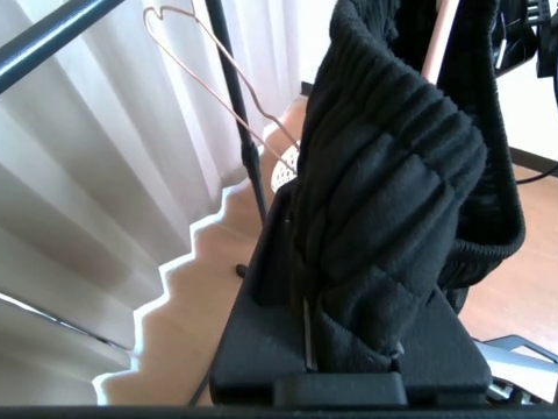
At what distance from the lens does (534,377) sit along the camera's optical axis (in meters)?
0.933

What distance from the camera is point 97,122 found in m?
0.917

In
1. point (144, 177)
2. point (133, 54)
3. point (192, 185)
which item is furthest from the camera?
point (192, 185)

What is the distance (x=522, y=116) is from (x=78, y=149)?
5.046 feet

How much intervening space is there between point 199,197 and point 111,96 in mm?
612

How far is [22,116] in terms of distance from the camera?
759mm

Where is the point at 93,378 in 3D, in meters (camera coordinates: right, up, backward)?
(-0.628, -0.575, -1.306)

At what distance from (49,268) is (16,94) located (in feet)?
1.438

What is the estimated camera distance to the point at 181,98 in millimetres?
1157

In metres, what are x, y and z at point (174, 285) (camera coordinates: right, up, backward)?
(-0.405, -0.298, -1.497)

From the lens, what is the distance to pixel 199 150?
135.6 centimetres

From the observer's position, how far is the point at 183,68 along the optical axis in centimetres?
110.0

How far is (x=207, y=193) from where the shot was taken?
1530mm

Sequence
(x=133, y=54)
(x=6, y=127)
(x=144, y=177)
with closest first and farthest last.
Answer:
(x=6, y=127), (x=133, y=54), (x=144, y=177)

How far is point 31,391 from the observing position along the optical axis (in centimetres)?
105.8

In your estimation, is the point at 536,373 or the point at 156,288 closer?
the point at 536,373

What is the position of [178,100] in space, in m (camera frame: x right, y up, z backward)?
(-0.300, 0.326, -1.149)

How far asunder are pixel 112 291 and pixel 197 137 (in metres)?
0.571

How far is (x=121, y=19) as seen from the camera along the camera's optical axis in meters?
0.860

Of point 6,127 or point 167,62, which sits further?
point 167,62

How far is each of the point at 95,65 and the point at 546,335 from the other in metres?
1.542

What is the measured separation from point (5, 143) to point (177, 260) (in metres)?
0.853

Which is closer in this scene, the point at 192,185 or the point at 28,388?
the point at 28,388
